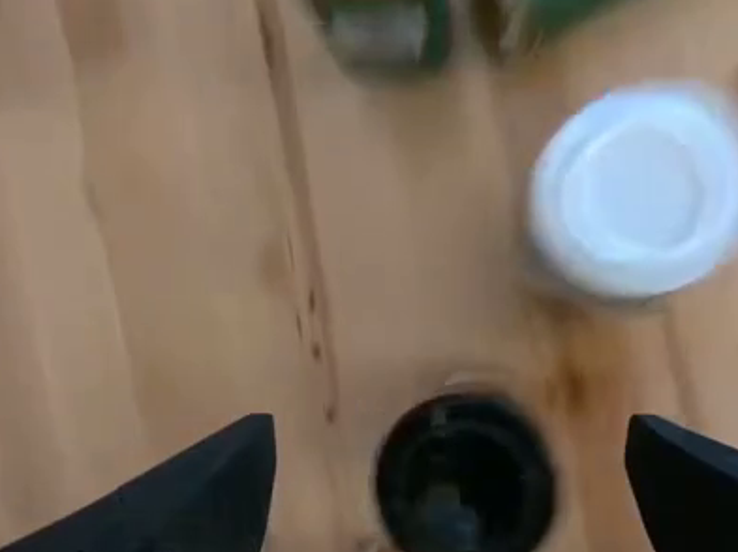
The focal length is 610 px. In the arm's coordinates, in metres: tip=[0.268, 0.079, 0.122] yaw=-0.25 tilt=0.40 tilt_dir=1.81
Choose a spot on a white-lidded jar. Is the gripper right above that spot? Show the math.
White-lidded jar: pixel (645, 201)
Going straight down, the gripper lands at: (468, 416)
Gap right in the image ≈ 0.037 m
Gap up in the image ≈ 0.047 m
Image right, in the arm's axes = (cos(yaw), sin(yaw)) = (cos(-0.25), sin(-0.25)) = (0.969, -0.247)
Image up, in the arm's axes = (-sin(yaw), cos(yaw)) = (0.247, 0.969)
Move = gap right · image right + gap up · image up = 0.037 · (0.969, -0.247) + 0.047 · (0.247, 0.969) = (0.047, 0.036) m
New position = tip + move = (0.268, 0.079) + (0.047, 0.036) = (0.315, 0.115) m
Distance to move = √(0.047² + 0.036²) = 0.059 m
Lined up (within 0.02 m)? 0.059 ≥ 0.02, so no
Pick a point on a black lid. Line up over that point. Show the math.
Black lid: pixel (466, 481)
Going straight down, the gripper lands at: (468, 416)
Gap right in the image ≈ 0.000 m
Gap up in the image ≈ -0.015 m
Image right, in the arm's axes = (cos(yaw), sin(yaw)) = (cos(-0.25), sin(-0.25)) = (0.969, -0.247)
Image up, in the arm's axes = (-sin(yaw), cos(yaw)) = (0.247, 0.969)
Move = gap right · image right + gap up · image up = 0.000 · (0.969, -0.247) + (-0.015) · (0.247, 0.969) = (-0.004, -0.015) m
New position = tip + move = (0.268, 0.079) + (-0.004, -0.015) = (0.264, 0.064) m
Distance to move = √((-0.004)² + (-0.015)²) = 0.016 m
Lined up to begin with (within 0.02 m)? 0.016 < 0.02, so yes
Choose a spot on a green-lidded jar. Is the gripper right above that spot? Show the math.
Green-lidded jar: pixel (387, 30)
Going straight down, the gripper lands at: (468, 416)
Gap right in the image ≈ -0.033 m
Gap up in the image ≈ 0.123 m
Image right, in the arm's axes = (cos(yaw), sin(yaw)) = (cos(-0.25), sin(-0.25)) = (0.969, -0.247)
Image up, in the arm's axes = (-sin(yaw), cos(yaw)) = (0.247, 0.969)
Move = gap right · image right + gap up · image up = -0.033 · (0.969, -0.247) + 0.123 · (0.247, 0.969) = (-0.002, 0.127) m
New position = tip + move = (0.268, 0.079) + (-0.002, 0.127) = (0.266, 0.206) m
Distance to move = √((-0.002)² + 0.127²) = 0.127 m
Lined up (within 0.02 m)? 0.127 ≥ 0.02, so no
